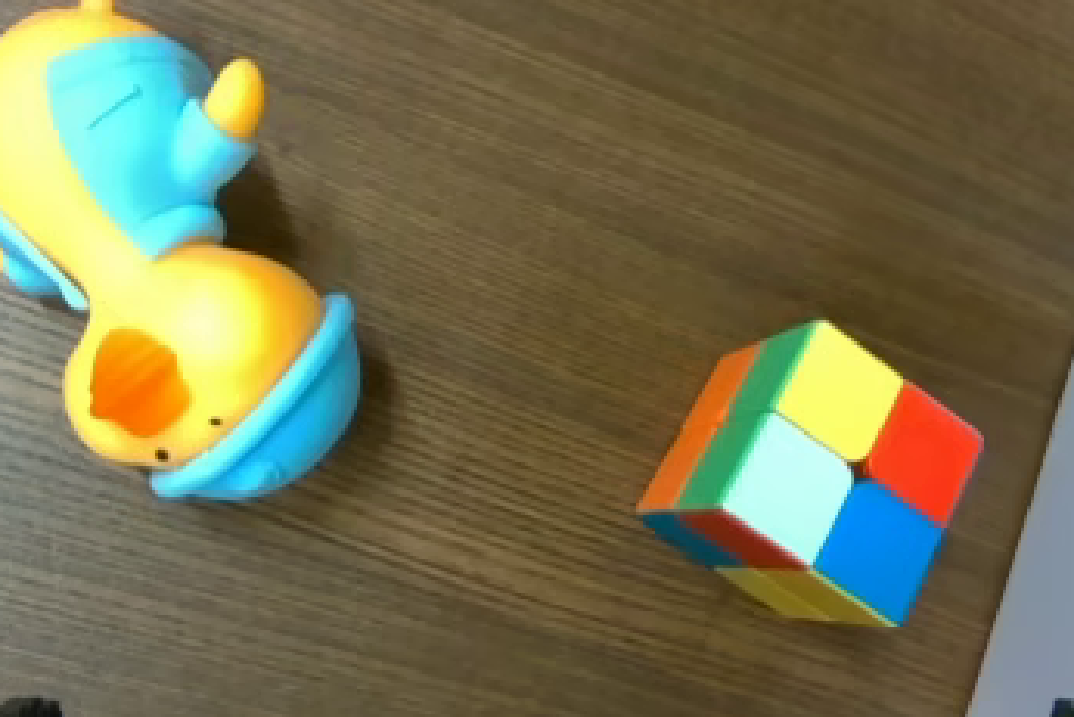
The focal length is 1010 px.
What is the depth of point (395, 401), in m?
0.24
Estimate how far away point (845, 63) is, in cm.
29.7
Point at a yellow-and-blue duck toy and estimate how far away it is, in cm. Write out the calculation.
Location: (103, 131)
Opposite edges: (52, 10), (269, 488)
Size in the image = sqrt((269 - 52)**2 + (488 - 10)**2) = 525 px
Real size ~ 10.0 cm
Depth = focal length * real size / size in the image = 1010 * 10.0 / 525 = 19.2 cm
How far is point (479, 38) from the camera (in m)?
0.26
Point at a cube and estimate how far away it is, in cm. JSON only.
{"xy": [808, 485], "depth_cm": 21.5}
